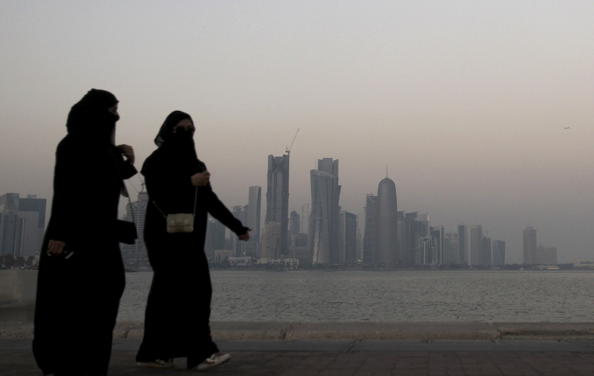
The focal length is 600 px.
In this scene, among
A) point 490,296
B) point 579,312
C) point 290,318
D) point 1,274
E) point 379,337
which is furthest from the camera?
point 490,296

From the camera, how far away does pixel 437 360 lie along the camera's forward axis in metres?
4.14

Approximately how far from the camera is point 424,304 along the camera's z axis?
3888cm

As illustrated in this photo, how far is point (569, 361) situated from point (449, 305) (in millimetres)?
34784

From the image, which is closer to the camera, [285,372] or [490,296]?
[285,372]

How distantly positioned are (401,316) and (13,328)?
24002 millimetres

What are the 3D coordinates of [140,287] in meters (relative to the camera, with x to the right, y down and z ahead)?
(-18.95, 12.11, 72.75)

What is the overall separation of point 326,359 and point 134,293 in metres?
55.2

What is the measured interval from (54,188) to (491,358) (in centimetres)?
307

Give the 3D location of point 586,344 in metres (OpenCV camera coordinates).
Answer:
(2.34, 1.26, 4.87)

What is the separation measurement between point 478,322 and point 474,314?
83.0 ft

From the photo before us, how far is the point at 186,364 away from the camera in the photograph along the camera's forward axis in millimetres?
4406

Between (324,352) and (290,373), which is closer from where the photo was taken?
(290,373)

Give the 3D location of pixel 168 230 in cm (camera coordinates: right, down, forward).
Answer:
(-86, 29, 405)

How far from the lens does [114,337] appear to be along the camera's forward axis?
18.9 feet

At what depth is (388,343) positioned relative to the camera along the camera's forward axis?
16.6 feet

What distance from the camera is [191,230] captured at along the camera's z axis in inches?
159

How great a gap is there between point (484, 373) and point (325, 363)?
1.05 m

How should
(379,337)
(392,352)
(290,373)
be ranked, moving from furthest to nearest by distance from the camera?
(379,337) → (392,352) → (290,373)

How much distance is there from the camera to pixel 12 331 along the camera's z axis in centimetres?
581

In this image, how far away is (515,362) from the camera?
4016mm

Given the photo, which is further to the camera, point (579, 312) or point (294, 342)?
point (579, 312)

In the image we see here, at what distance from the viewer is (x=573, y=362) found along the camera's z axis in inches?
157
